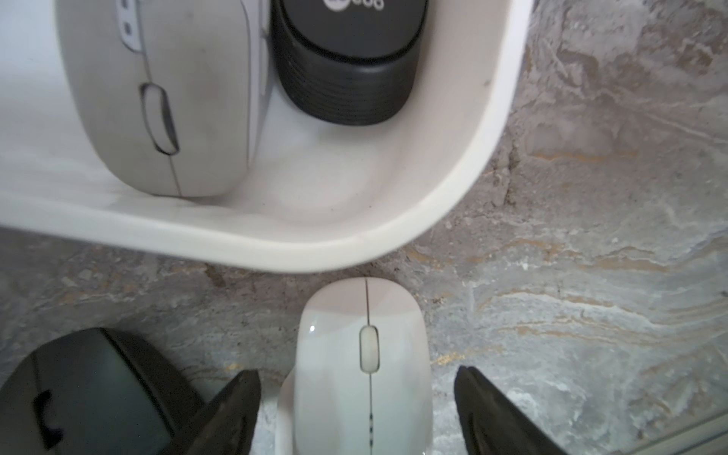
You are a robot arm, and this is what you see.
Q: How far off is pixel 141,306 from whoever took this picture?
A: 108 mm
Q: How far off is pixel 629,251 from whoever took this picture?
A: 140 mm
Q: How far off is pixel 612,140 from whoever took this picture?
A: 137 mm
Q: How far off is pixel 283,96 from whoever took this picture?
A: 110 mm
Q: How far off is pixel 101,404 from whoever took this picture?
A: 91 mm
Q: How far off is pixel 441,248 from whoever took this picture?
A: 125 mm
